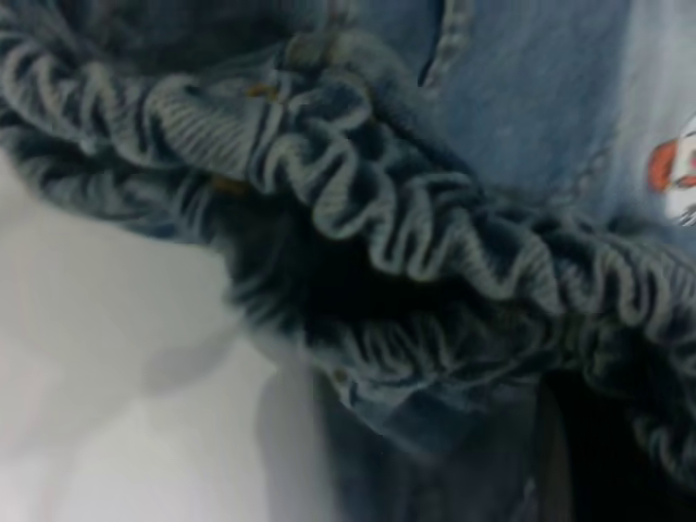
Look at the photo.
The camera sees point (67,461) at a depth of 13.9 centimeters.
The offset in depth of point (123,465) relative to point (626,421) is 3.8 centimeters.
From the viewpoint of this photo, point (73,277) is 13.3 centimeters away.
The camera sees point (158,449) at a depth of 15.0 centimeters.
From the look of it, point (47,299) is 13.1 centimeters from the camera.
The distance between the lens and point (15,494) is 13.3 centimeters.
